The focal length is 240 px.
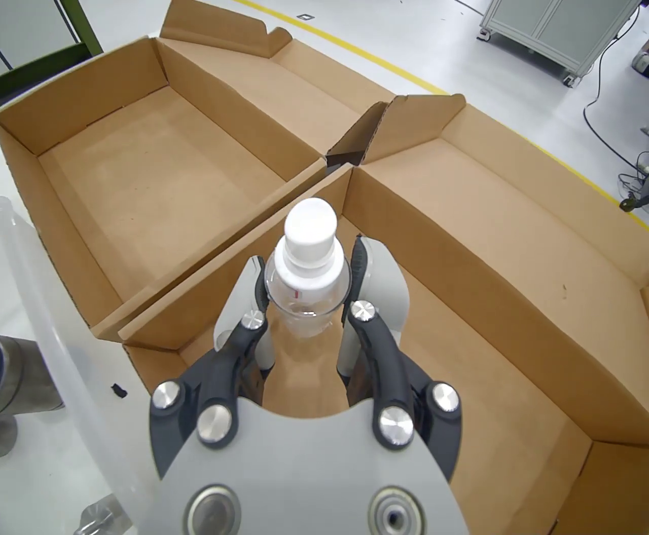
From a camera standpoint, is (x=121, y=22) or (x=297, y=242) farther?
(x=121, y=22)

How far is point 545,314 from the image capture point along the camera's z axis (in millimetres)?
157

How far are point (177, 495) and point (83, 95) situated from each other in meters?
0.435

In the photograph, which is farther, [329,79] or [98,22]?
[98,22]

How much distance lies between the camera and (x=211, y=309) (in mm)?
193

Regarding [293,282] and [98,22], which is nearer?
[293,282]

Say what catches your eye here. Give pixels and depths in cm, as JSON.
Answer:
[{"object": "white-capped bottle", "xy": [311, 237], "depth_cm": 7.9}]

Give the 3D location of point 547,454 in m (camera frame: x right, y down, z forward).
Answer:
(0.194, 0.162, 0.174)

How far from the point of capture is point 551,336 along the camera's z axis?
0.531ft

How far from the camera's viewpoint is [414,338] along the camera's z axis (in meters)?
0.210

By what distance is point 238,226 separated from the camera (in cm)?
17.9

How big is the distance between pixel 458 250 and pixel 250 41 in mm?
457

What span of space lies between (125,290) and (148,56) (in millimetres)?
316

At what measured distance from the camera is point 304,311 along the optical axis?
0.103 meters

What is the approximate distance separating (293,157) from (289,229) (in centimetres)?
17.9

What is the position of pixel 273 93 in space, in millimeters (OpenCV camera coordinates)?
(-46, -188, 271)

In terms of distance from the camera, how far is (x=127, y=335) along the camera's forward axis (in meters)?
0.143

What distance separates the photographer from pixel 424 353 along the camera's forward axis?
0.206 m
